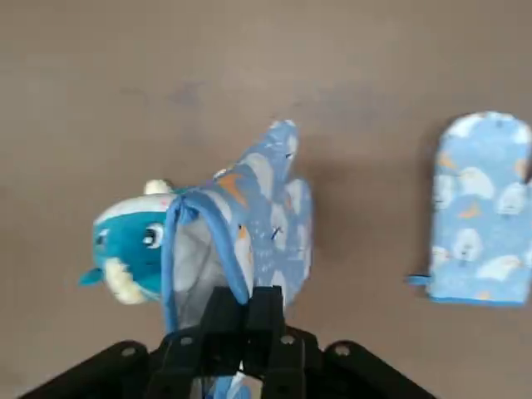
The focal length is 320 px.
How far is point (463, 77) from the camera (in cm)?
39.5
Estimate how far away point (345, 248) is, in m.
0.470
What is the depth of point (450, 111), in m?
0.407
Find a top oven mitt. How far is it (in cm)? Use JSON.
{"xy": [480, 263], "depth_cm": 43.6}
